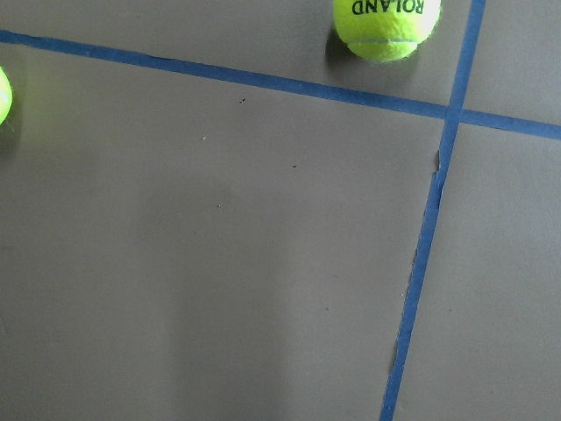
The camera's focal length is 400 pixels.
Query: Looking at this photo, what's the depth of point 312,159, in mm? Roughly is fine. Return JSON.
Result: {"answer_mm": 317}
Query: I'd like the distance from the camera to point 447,332. (in mm) Roughly is fine. Return JSON.
Result: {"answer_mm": 319}
Query: From the camera, how far is point 277,209, in mm? Roughly is fine. Return JSON.
Result: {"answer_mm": 322}
Query: Let me know the depth of point 514,15. (in mm) Roughly is fine. Return JSON.
Result: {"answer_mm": 298}
Query: Is point 284,247 out past 200mm from the camera? Return JSON.
Result: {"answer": true}
